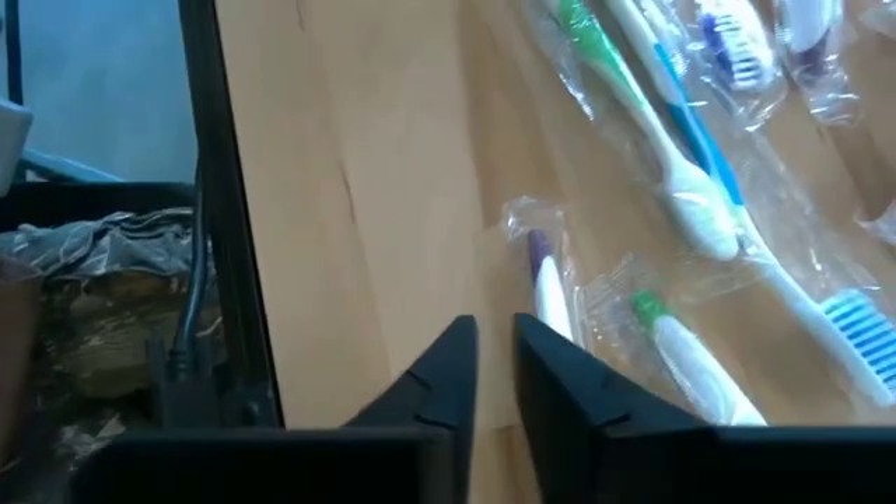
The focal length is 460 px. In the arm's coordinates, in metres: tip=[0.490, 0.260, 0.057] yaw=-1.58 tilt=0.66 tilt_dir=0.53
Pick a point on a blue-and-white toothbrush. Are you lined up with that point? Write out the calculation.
Blue-and-white toothbrush: pixel (850, 328)
Where the gripper would land if lowered straight down: (541, 331)
Gap right in the picture ≈ 0.084 m
Gap up in the picture ≈ 0.001 m
Picture right, in the arm's axes = (cos(yaw), sin(yaw)) = (cos(-1.58), sin(-1.58)) = (-0.009, -1.000)
Picture up, in the arm's axes = (-sin(yaw), cos(yaw)) = (1.000, -0.009)
Move = gap right * picture right + gap up * picture up = 0.084 * (-0.009, -1.000) + 0.001 * (1.000, -0.009) = (0.000, -0.084) m
Goal = tip + move = (0.490, 0.260) + (0.000, -0.084) = (0.490, 0.176) m
Length of the move = sqrt(0.000^2 + (-0.084)^2) = 0.084 m
Lined up (within 0.02 m)? 0.084 >= 0.02, so no
